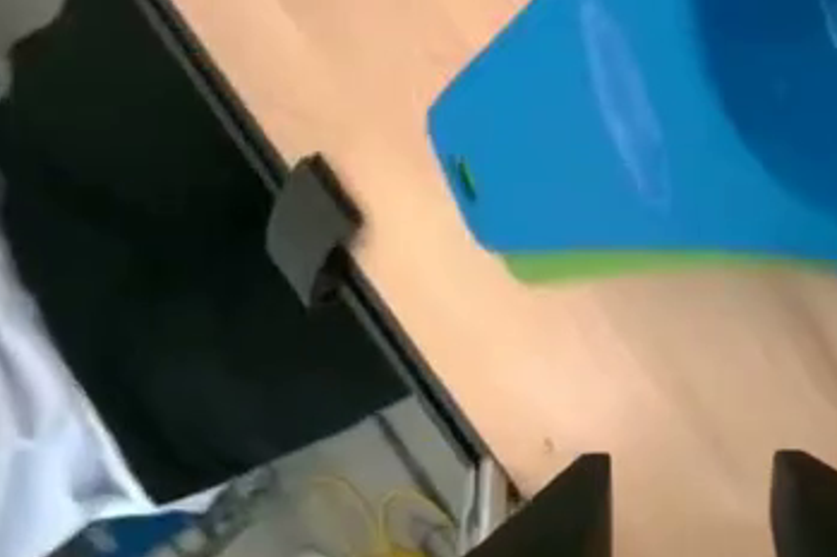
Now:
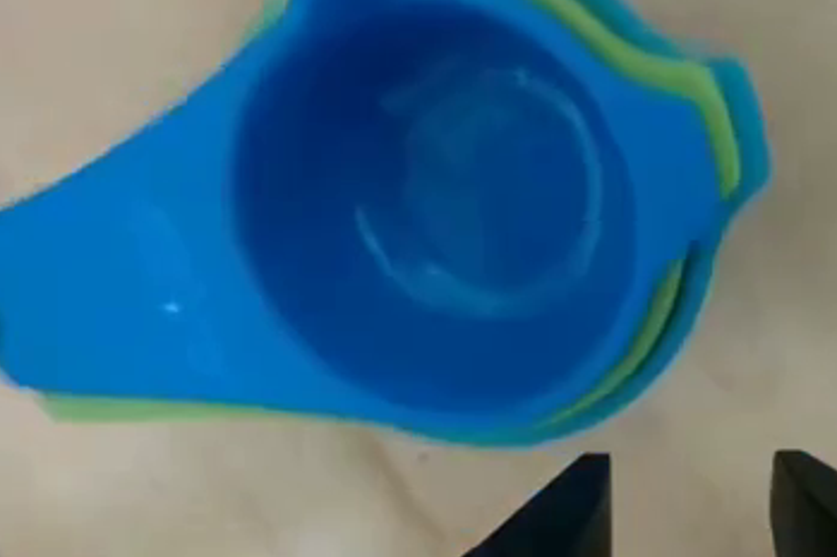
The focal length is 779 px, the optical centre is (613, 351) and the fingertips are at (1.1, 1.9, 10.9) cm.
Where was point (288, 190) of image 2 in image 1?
out of view
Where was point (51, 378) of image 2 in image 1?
[516, 240]
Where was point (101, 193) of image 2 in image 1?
[561, 10]
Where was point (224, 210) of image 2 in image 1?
[679, 3]
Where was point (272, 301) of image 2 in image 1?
[730, 111]
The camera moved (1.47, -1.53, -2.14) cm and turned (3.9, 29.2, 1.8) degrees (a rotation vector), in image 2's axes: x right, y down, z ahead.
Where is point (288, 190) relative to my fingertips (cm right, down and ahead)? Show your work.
In image 1: out of view, so can't triangulate
Depth by eye ≈ 11.3 cm
Right of the camera = (x - centre x) · depth / focal length = (288 - 613) · 11.3 / 779 = -4.7 cm
Down from the camera = (y - centre y) · depth / focal length = (190 - 351) · 11.3 / 779 = -2.3 cm
From the fingertips = (right, down, depth) - fingertips = (-4.7, -2.3, 11.3) - (1.1, 1.9, 10.9) = (-5.8, -4.2, 0.4) cm
Would the fingertips close on that exact spot? no
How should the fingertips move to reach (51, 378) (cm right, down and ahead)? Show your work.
In image 1: (516, 240)
Lens distortion: small
With the camera's turn undone = (516, 240) rotated by (-3.9, -29.2, -1.8) degrees = (40, 287)
Shift in y = 287 - 378 = -91 px
Pixels from centre = 287 - 351 = -64 px
Depth = (focal length · move down - pixels from centre · move ahead) / shift = (779 · (-1.53) - (-64) · (-2.14)) / (-91) = (-1191.87 - 136.96) / (-91) = -1328.83 / (-91) = 14.6 cm
Right of the camera ≈ -10.7 cm
Down from the camera ≈ 0.5 cm
From the fingertips = (right, down, depth) - fingertips = (-10.7, 0.5, 14.6) - (1.1, 1.9, 10.9) = (-11.8, -1.4, 3.7) cm
Would the fingertips close on that exact spot? no
